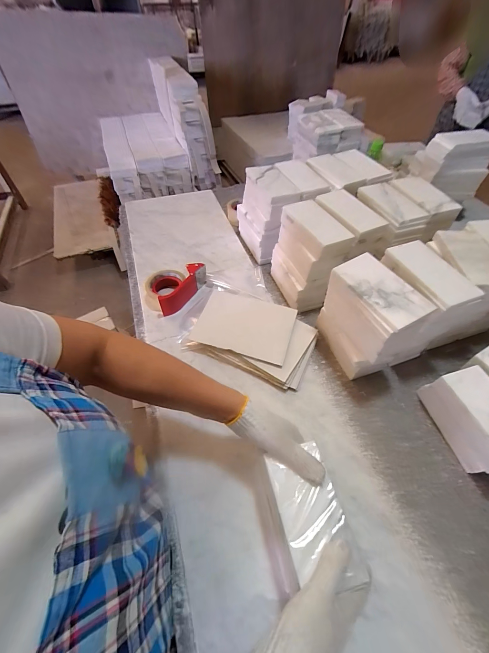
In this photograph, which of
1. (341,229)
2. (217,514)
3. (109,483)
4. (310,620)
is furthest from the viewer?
(341,229)

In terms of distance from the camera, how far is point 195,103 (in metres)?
1.59

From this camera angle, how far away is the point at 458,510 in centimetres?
44.1

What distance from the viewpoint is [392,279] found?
45.9 centimetres

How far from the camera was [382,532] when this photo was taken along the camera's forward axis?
0.41m

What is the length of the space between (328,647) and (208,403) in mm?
263

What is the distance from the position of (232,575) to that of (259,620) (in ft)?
0.18

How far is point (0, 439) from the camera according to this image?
0.542 ft

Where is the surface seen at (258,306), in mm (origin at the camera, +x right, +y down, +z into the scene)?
(31, -46, 632)

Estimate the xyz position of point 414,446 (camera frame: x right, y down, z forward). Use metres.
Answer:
(0.303, 0.212, 0.500)

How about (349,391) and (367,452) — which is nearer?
(367,452)

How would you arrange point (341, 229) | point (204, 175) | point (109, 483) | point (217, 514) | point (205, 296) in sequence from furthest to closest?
point (204, 175), point (205, 296), point (341, 229), point (217, 514), point (109, 483)

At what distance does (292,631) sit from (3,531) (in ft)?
0.87

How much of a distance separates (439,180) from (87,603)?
112.8 centimetres

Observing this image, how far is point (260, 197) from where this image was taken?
66.3cm

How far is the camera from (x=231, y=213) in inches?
35.48

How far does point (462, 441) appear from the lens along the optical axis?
464mm

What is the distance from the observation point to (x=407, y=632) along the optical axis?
0.35 meters

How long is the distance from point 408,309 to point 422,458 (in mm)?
268

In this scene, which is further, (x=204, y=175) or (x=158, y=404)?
(x=204, y=175)

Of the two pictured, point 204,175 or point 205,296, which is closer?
point 205,296

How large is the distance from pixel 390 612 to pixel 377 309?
0.40 m

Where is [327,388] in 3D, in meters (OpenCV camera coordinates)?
(0.164, 0.122, 0.557)
